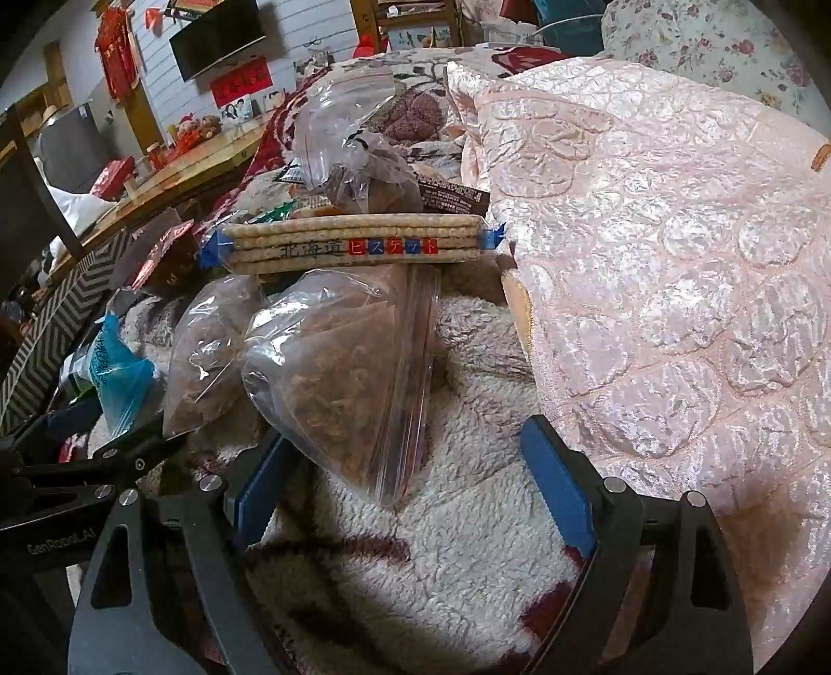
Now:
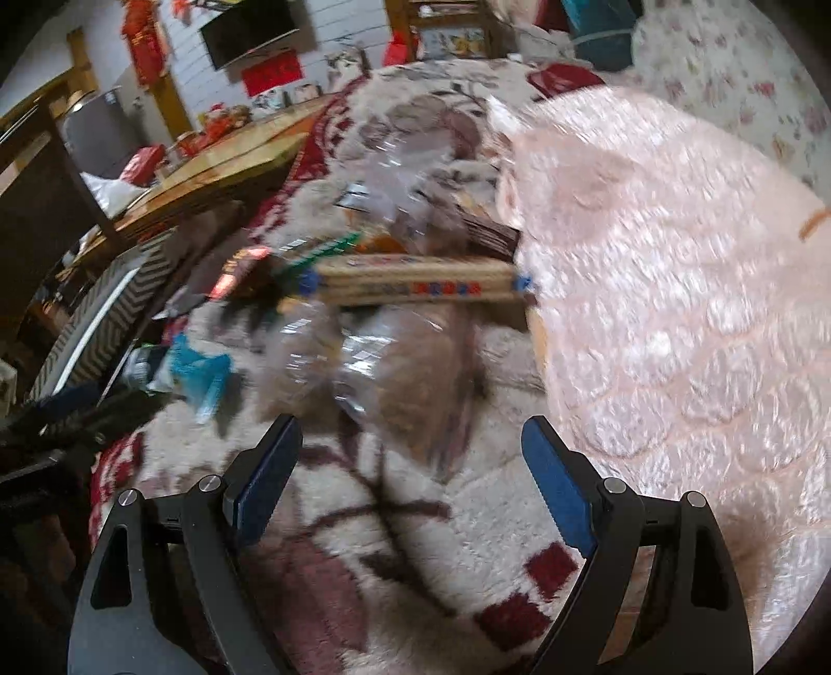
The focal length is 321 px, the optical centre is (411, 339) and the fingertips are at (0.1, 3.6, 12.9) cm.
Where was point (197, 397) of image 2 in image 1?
[112, 408]
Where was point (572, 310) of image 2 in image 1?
[562, 267]
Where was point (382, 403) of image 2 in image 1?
[298, 397]
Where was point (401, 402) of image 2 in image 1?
[326, 396]
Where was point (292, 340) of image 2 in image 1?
[199, 323]
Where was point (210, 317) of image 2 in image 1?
[141, 315]
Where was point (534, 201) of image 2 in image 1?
[502, 152]
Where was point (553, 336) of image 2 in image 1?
[540, 299]
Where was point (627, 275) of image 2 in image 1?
[624, 223]
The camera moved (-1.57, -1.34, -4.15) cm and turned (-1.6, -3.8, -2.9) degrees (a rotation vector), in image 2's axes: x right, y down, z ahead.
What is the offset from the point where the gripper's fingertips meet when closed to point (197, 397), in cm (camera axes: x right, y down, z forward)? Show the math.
In image 1: (112, 408)
Lens distortion: too large to triangulate
Depth by eye ≈ 15.6 cm
Right of the camera ≈ -12.6 cm
Down from the camera ≈ 3.4 cm
Offset = (right, down, depth) - fingertips = (-12.6, 3.4, 15.6) - (0.1, 3.6, 12.9) = (-12.7, -0.2, 2.7) cm
Would the fingertips close on that exact spot? no
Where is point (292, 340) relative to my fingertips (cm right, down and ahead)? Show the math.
In image 1: (199, 323)
Lens distortion: too large to triangulate
Depth by eye ≈ 15.0 cm
Right of the camera ≈ -5.9 cm
Down from the camera ≈ 0.0 cm
Offset = (right, down, depth) - fingertips = (-5.9, 0.0, 15.0) - (0.1, 3.6, 12.9) = (-6.0, -3.6, 2.1) cm
Would the fingertips close on that exact spot? no
